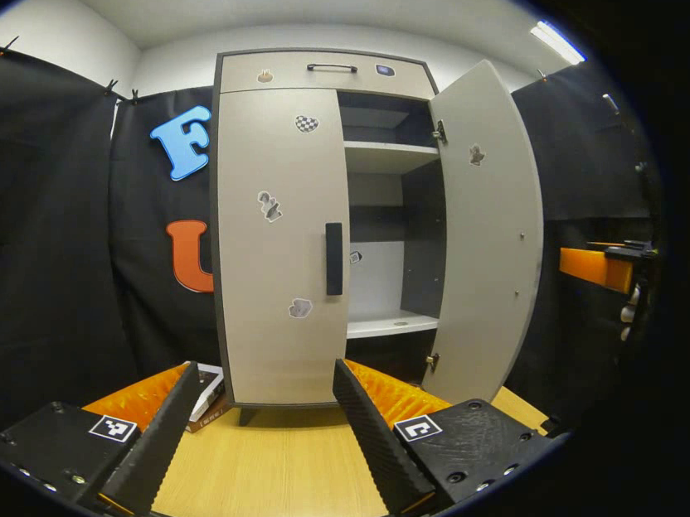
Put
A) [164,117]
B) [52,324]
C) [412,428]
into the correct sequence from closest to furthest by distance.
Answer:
[412,428], [52,324], [164,117]

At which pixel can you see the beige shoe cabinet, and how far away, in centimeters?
(326,74), 44.9 centimeters

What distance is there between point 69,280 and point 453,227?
107.9cm

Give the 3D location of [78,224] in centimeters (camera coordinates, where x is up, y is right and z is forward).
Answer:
(12.2, -83.4, 51.8)

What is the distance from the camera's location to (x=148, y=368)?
81.7 centimetres

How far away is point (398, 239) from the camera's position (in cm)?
82.3

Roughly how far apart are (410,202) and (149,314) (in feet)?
3.384

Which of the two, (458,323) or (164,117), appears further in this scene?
(164,117)

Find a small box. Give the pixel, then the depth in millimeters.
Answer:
(210, 393), 555 millimeters

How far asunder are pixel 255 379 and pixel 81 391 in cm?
69.4

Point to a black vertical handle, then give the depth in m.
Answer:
(333, 258), 0.487 m

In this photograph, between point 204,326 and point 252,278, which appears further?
point 204,326

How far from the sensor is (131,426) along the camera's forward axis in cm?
5.1

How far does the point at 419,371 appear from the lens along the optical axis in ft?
2.242

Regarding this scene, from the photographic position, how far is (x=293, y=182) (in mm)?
465

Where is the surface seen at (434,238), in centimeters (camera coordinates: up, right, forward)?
(5.4, 22.5, 63.6)

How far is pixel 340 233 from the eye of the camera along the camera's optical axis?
48.3cm

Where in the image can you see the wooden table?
[276, 463]

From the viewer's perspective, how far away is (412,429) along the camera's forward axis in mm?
75

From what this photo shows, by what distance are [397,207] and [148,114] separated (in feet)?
3.402

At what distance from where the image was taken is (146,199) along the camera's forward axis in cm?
74.1
